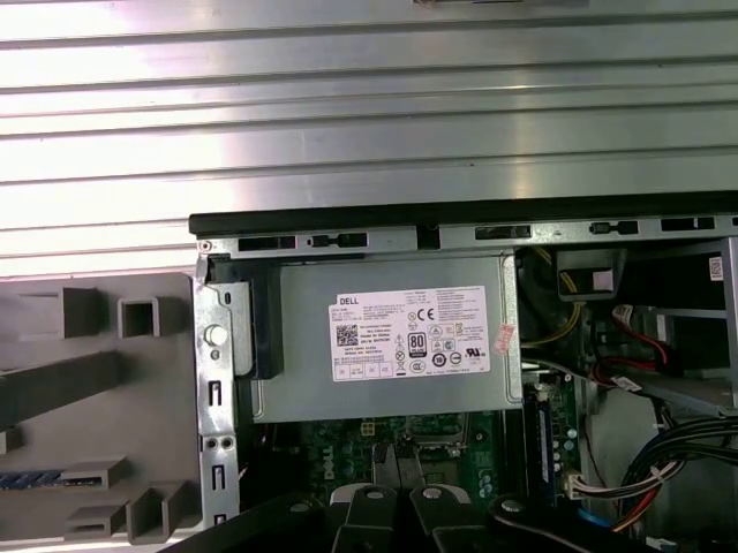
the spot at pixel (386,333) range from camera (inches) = 8.8
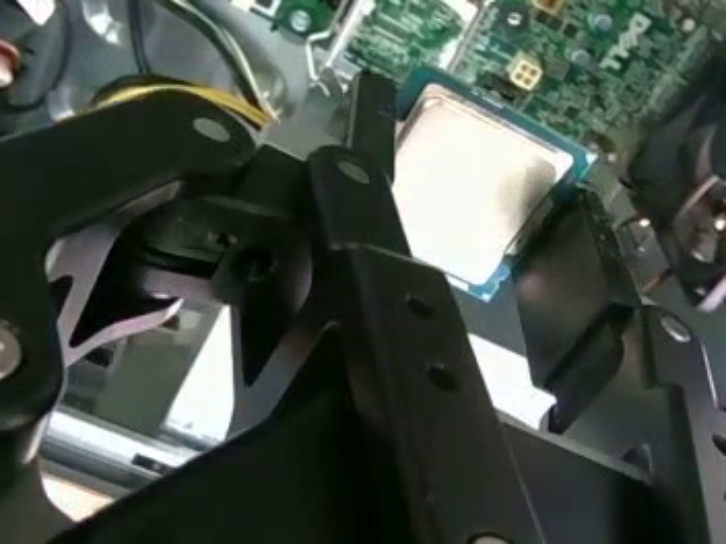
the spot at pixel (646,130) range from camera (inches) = 13.8
